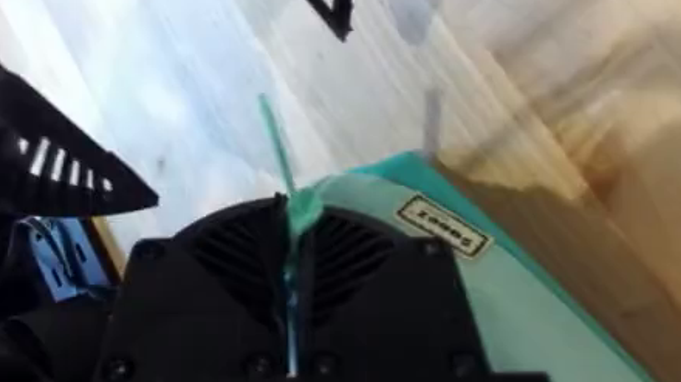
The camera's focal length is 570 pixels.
Operator: Kindly provide the distance between pixel (336, 288) and pixel (58, 333). [millimetres]
Robot: The distance of pixel (336, 288) from pixel (58, 333) is about 268 millimeters.
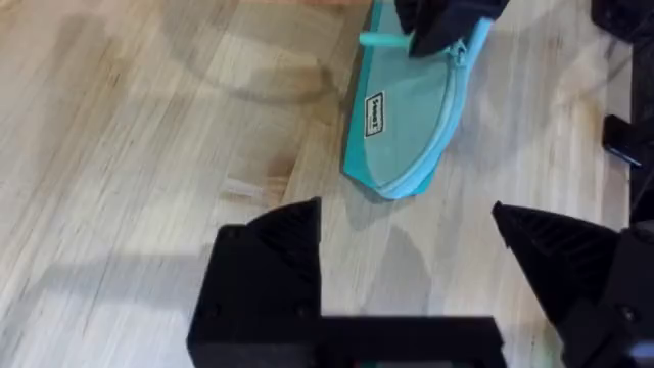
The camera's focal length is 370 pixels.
Operator: Kindly provide the distance between pixel (513, 172) and pixel (84, 337). [millimetres]
Robot: The distance of pixel (513, 172) from pixel (84, 337) is about 381 millimeters.
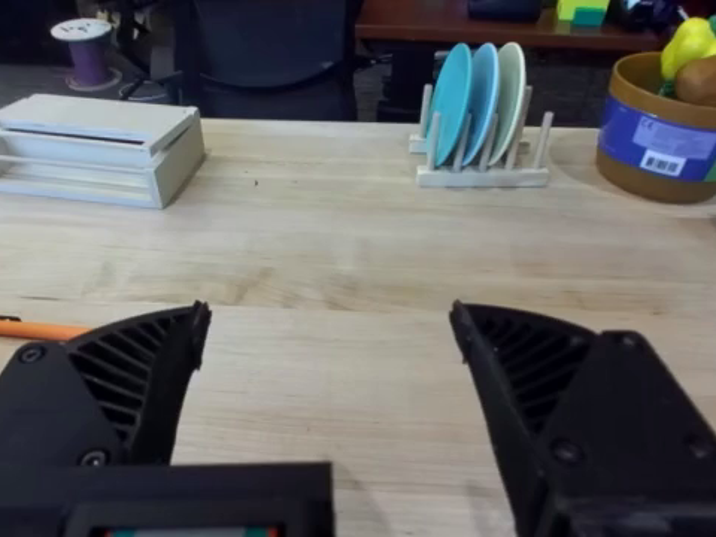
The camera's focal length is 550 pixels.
Operator: Kindly provide the distance between pixel (697, 67) and pixel (636, 306). [millimetres]
Robot: The distance of pixel (697, 67) from pixel (636, 306) is about 249 millimeters.
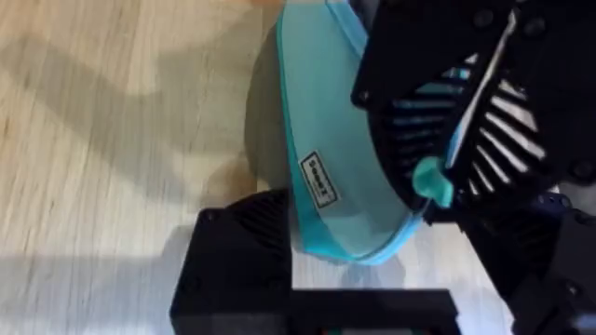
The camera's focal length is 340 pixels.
Operator: Kindly provide the distance between pixel (343, 232) and pixel (496, 204). [millimetres]
Robot: The distance of pixel (343, 232) from pixel (496, 204) is about 95 millimeters.
